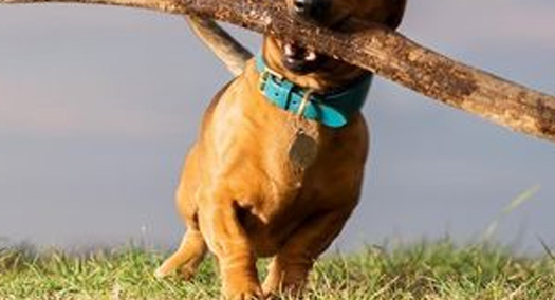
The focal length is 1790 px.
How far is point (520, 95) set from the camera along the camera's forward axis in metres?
5.59

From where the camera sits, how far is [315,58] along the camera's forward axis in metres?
5.86

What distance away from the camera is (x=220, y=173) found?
6142 mm

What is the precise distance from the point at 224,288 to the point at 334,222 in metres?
0.45

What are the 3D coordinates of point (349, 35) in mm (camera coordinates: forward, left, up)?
(5706, -230, 367)

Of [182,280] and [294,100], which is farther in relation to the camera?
[182,280]

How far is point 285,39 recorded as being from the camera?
5.80m

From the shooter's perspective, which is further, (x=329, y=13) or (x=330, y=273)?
(x=330, y=273)

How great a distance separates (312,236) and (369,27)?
2.86 ft

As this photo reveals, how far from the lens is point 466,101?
565 centimetres

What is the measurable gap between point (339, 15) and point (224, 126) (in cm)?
70

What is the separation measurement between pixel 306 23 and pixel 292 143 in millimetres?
476

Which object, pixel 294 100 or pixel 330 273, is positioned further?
pixel 330 273

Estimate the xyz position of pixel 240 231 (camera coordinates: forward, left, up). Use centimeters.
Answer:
(614, 13, -28)

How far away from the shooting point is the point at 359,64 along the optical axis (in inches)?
225

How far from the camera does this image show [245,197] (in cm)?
612

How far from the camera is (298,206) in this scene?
20.2 feet

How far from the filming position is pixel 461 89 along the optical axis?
5655 millimetres

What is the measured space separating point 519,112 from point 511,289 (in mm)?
810

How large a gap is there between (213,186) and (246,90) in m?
0.35

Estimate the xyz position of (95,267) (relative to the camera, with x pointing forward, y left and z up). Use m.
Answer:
(7.95, 0.80, -0.52)
